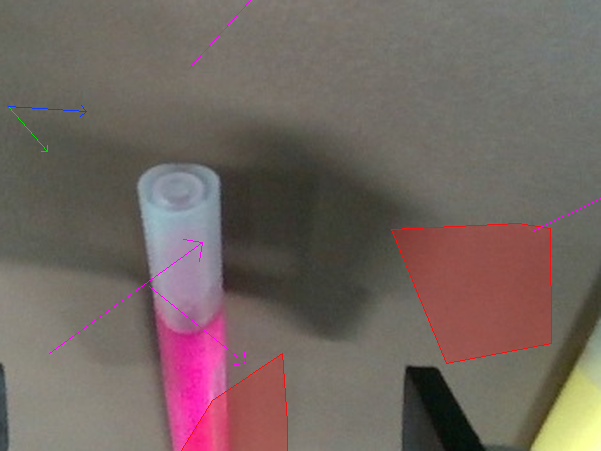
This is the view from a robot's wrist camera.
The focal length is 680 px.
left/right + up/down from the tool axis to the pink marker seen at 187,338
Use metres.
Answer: left 0.002 and up 0.024
